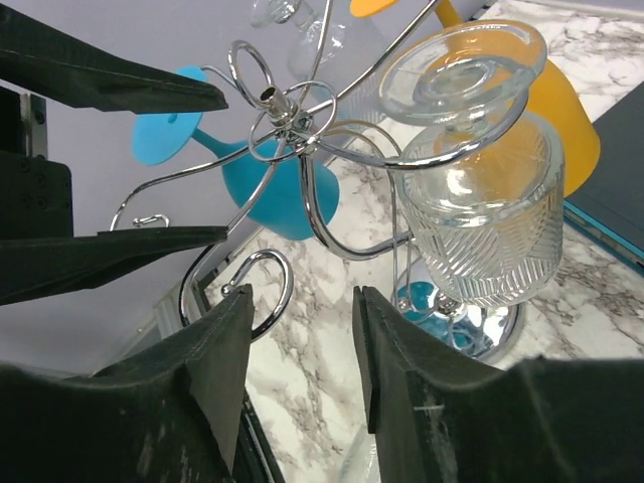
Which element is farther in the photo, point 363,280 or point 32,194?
point 363,280

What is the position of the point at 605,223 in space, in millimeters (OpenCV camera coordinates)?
(262, -19, 365)

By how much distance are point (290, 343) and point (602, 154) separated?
429 millimetres

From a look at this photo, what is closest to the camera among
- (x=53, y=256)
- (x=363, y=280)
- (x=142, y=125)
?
(x=53, y=256)

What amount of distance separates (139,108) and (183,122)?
2.80 inches

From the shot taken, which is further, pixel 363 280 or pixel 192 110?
pixel 363 280

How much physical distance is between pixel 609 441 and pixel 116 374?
76 millimetres

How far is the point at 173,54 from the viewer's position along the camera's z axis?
1.710ft

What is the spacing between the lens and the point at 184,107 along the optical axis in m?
0.175

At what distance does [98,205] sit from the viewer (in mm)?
586

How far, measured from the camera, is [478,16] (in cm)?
67.7

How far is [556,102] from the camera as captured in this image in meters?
0.222

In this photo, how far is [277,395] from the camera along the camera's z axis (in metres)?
0.519

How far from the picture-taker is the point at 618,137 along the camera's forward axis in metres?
0.395

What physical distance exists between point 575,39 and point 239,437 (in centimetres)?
69.7

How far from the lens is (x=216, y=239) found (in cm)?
16.7

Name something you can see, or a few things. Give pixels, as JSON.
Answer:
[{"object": "blue glass", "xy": [274, 184]}]

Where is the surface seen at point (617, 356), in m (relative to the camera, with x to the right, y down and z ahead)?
(0.263, 0.101, 0.350)
